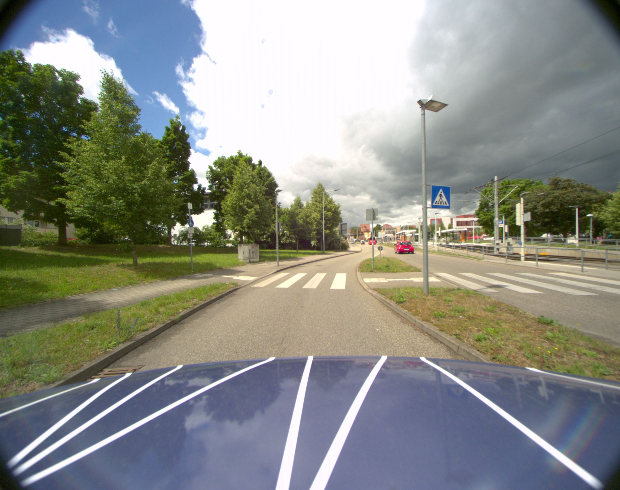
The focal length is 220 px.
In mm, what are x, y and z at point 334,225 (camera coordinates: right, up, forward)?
(3324, 3277, 31873)

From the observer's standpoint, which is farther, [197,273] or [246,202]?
[246,202]

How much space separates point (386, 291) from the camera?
24.0ft

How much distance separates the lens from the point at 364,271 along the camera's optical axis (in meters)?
11.4

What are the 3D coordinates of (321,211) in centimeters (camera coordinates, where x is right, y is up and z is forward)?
(145, 516, 3112)

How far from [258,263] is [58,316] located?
11.5 m

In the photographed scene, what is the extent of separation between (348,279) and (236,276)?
5.49 meters

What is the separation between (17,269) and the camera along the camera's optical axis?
28.6ft

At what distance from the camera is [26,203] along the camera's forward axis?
13190 millimetres

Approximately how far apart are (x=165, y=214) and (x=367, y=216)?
32.4 ft

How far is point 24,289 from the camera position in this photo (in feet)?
20.3

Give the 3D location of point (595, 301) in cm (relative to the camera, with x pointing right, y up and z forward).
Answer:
(716, -136, 550)

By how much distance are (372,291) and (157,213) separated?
31.0ft

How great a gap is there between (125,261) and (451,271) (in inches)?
733

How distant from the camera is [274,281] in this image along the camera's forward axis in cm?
1009

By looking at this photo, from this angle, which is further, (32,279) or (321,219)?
(321,219)

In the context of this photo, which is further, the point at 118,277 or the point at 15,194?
the point at 15,194

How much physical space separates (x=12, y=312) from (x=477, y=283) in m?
13.7

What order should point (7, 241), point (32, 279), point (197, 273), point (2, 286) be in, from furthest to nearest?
point (7, 241)
point (197, 273)
point (32, 279)
point (2, 286)

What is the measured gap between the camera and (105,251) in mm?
16577

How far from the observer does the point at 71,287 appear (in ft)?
22.5

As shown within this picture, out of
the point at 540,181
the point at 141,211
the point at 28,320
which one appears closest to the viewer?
the point at 28,320

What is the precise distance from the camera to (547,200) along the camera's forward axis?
29.2 metres
